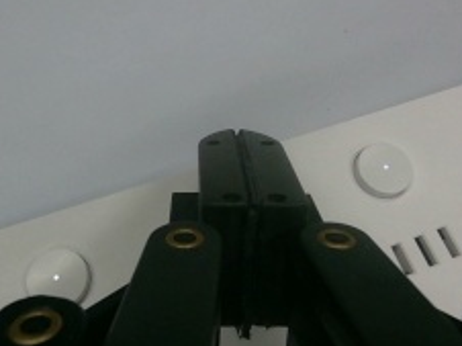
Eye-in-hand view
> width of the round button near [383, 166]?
0.6 inches.
